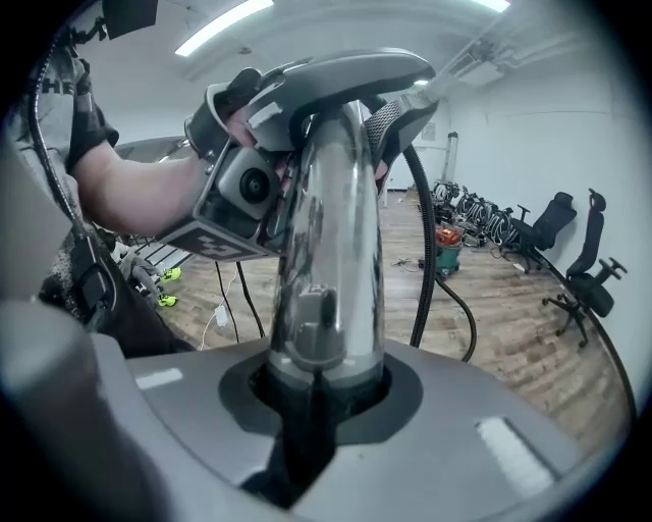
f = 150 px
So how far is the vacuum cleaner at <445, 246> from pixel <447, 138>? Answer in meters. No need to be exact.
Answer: 4.5 m.
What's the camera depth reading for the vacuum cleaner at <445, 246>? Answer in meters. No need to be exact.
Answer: 1.1 m.
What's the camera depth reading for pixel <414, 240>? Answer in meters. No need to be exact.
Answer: 1.9 m.
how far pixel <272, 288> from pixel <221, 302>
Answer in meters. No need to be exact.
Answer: 0.5 m.
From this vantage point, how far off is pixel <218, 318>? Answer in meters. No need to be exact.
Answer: 1.2 m.
